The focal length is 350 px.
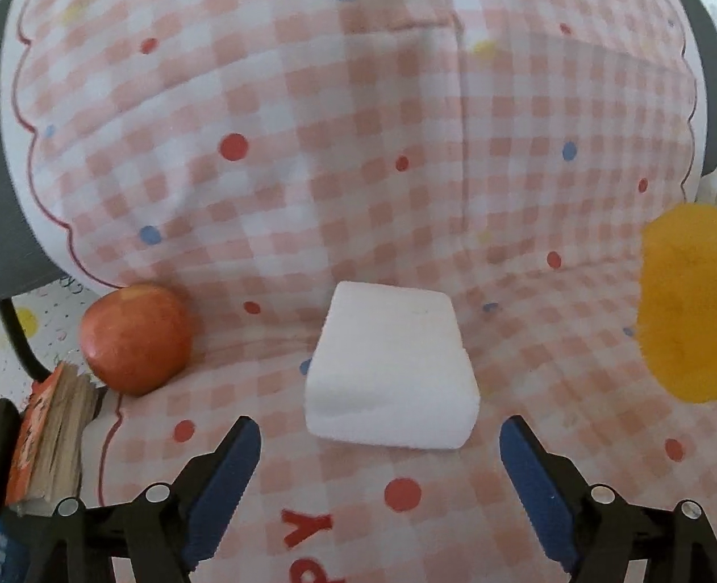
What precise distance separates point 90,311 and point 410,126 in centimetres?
22.9

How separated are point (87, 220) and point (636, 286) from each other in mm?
406

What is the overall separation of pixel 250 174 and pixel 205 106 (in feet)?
0.149

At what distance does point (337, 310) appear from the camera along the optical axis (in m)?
0.176

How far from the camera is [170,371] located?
198 millimetres

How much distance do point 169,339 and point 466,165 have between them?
21.7 centimetres

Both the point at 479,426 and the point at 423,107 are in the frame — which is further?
the point at 423,107

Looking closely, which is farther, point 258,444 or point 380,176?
point 380,176

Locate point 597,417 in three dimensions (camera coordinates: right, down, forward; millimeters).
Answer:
(119, 60, 137)

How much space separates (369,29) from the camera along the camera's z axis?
14.0 centimetres

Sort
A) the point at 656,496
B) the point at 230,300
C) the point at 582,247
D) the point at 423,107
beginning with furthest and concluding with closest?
1. the point at 582,247
2. the point at 230,300
3. the point at 423,107
4. the point at 656,496

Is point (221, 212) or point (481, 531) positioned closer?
point (481, 531)

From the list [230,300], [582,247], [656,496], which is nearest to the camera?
[656,496]

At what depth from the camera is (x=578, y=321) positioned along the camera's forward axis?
0.196m

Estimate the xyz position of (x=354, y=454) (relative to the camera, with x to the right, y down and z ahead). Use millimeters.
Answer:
(-2, 71, 143)

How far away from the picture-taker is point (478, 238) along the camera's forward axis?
9.71 inches

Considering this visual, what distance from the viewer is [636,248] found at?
0.264 meters

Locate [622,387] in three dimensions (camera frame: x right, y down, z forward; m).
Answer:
(0.148, 0.050, 0.149)

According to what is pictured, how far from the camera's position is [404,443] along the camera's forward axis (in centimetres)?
13.4

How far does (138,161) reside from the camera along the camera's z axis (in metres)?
0.155

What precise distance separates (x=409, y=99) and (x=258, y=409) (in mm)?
186

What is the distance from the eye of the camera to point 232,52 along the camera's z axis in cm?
13.3

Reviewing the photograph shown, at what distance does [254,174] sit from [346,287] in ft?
0.266
